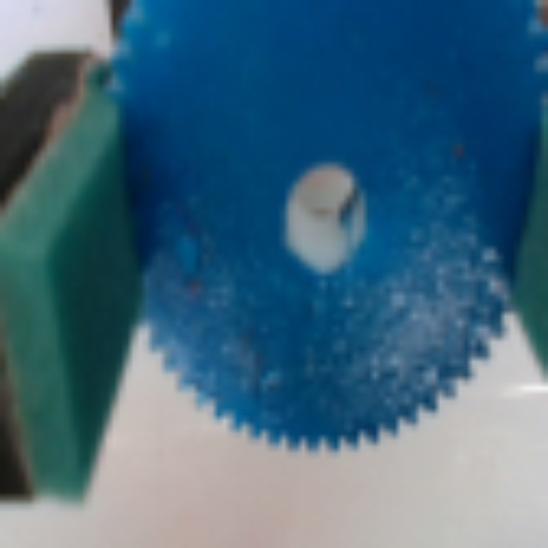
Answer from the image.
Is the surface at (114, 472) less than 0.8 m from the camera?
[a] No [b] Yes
b

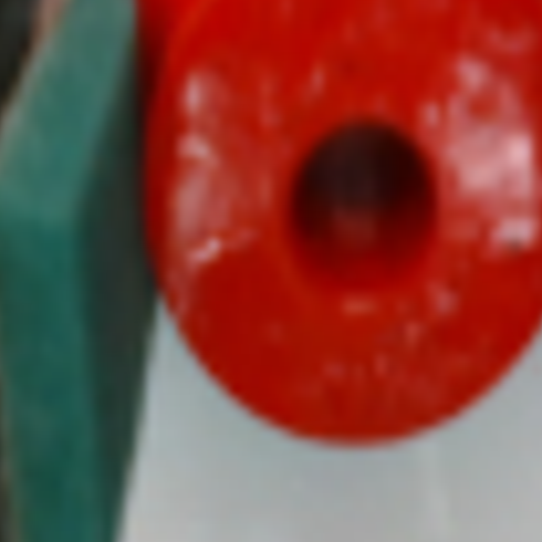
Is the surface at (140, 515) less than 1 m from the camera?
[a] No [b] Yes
b

